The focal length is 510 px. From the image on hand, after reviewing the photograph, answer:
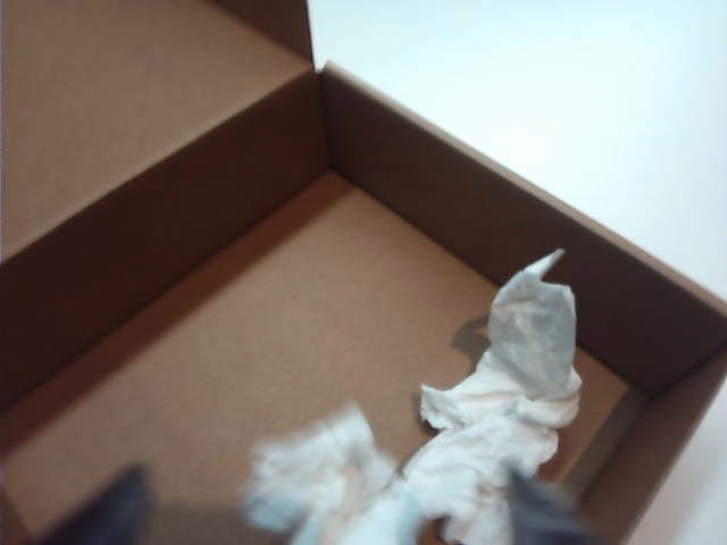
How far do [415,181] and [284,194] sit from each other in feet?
0.220

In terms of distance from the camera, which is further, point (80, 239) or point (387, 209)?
point (387, 209)

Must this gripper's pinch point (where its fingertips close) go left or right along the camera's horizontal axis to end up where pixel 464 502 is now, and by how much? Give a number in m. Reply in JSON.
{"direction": "right", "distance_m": 0.038}

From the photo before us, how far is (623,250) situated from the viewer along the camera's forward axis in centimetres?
16.8

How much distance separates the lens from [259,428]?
19.6 centimetres

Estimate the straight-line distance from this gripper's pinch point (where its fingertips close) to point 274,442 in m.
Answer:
0.105

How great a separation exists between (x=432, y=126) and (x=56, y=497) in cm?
19.3

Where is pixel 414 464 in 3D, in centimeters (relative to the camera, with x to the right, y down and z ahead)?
(1.3, 6.3, 17.0)

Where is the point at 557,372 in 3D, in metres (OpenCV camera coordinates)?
(0.059, 0.032, 0.166)

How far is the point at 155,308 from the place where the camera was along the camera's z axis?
22.3 cm

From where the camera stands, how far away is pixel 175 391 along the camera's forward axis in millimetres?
204

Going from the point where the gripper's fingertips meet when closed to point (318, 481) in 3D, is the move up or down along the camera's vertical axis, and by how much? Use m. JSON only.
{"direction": "down", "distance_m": 0.029}

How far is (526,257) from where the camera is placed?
0.667 ft

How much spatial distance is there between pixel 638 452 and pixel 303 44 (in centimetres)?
19.8

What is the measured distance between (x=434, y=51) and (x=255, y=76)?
14.9 centimetres

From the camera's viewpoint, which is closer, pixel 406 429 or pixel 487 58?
pixel 406 429

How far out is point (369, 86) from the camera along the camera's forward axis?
21.2cm

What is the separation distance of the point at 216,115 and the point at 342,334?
0.332ft

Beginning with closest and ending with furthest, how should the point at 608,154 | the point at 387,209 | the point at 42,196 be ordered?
the point at 42,196 < the point at 387,209 < the point at 608,154

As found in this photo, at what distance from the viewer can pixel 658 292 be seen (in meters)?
0.168

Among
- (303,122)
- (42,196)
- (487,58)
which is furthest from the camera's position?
(487,58)

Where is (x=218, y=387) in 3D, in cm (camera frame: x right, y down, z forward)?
(-6.1, 4.5, 20.5)

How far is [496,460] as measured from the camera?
0.566 ft

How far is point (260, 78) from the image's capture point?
215mm

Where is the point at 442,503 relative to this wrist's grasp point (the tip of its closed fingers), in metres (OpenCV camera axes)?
(0.031, 0.034, 0.068)

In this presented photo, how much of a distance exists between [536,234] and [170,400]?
15.4 cm

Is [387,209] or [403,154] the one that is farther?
[387,209]
